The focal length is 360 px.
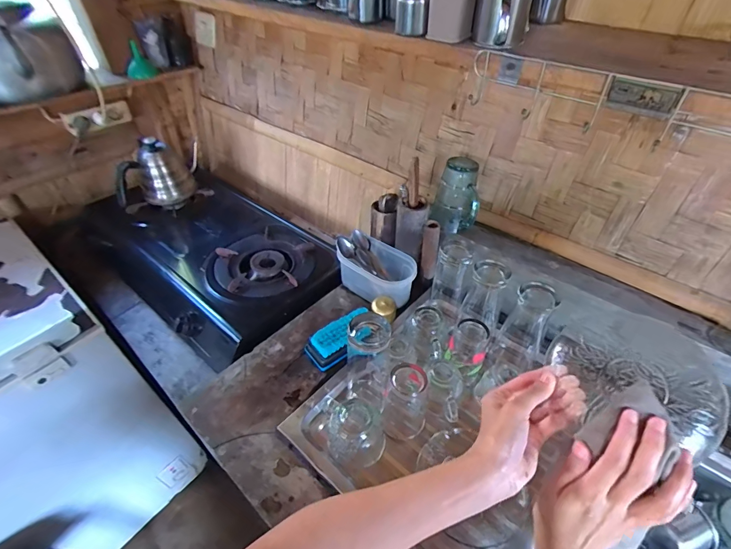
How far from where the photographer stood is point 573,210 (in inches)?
24.66

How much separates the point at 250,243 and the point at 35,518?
0.82 meters

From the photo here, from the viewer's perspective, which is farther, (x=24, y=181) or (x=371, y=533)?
(x=24, y=181)

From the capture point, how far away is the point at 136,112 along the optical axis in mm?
1085

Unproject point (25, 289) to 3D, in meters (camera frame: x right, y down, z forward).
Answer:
(-0.760, 0.034, 0.813)

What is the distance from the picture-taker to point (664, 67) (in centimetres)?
37.2

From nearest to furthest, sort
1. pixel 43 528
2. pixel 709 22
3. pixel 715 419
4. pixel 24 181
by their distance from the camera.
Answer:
pixel 715 419
pixel 709 22
pixel 43 528
pixel 24 181

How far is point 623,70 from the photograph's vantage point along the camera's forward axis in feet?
1.24

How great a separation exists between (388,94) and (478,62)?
35.8 cm

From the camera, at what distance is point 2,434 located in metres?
0.73

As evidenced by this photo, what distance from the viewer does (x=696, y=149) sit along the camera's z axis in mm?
489

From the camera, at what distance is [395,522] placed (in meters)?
0.32

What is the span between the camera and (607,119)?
545 millimetres

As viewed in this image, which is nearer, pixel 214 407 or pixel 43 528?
pixel 214 407

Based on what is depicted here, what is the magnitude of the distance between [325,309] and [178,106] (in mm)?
963

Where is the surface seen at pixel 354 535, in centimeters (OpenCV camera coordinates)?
(-1.0, 22.5, 31.4)

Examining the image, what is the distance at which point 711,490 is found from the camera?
0.51m

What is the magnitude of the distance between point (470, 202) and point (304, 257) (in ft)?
1.28

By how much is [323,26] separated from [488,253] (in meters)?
0.48

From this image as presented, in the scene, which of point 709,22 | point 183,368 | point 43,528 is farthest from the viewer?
point 43,528

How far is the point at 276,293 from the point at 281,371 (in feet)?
0.67

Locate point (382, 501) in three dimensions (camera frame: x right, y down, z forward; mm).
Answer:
(16, 205, 329)

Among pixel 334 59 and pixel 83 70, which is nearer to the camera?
pixel 334 59
